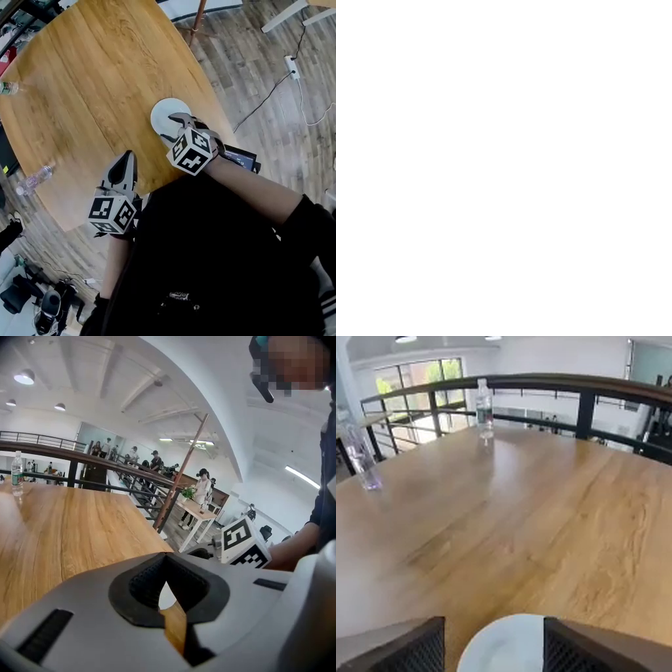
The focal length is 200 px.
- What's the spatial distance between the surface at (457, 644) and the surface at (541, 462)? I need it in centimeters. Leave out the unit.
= 52.4
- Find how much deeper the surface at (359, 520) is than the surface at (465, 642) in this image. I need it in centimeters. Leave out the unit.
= 20.8
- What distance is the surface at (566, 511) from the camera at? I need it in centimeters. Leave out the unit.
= 40.8
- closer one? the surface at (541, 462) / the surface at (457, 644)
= surface at (457, 644)
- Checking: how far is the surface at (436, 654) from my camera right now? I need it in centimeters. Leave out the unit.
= 7.7
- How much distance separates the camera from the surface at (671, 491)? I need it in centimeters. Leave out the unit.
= 45.0
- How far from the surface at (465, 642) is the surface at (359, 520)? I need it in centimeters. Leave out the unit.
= 39.4
